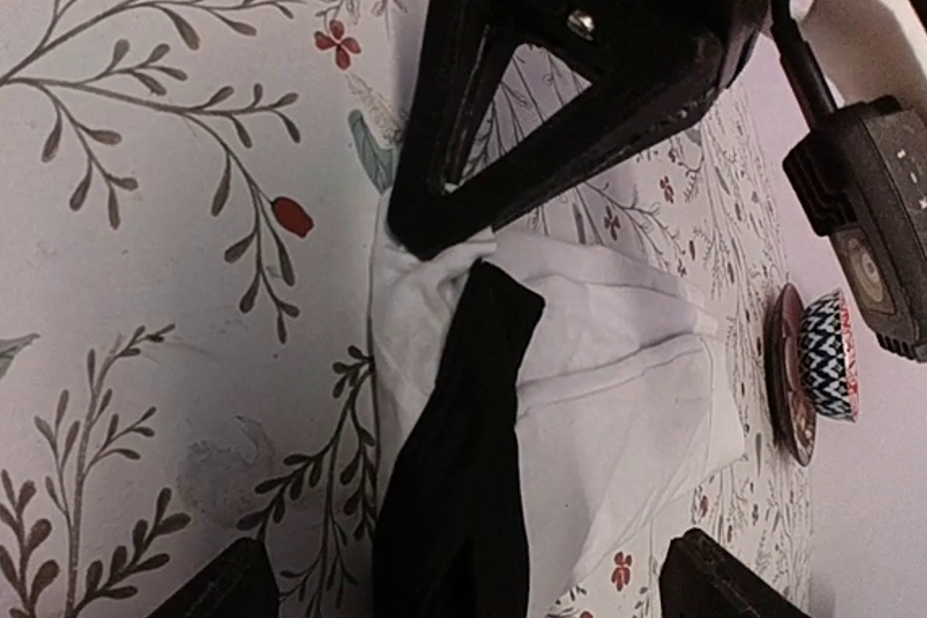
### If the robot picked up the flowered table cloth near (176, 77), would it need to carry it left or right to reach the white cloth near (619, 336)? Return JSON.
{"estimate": "right"}

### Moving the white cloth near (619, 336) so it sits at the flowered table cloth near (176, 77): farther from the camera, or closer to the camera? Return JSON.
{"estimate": "closer"}

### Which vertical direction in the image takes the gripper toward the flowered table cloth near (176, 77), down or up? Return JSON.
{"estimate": "up"}

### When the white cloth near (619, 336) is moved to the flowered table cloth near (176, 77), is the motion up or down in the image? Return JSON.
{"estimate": "up"}

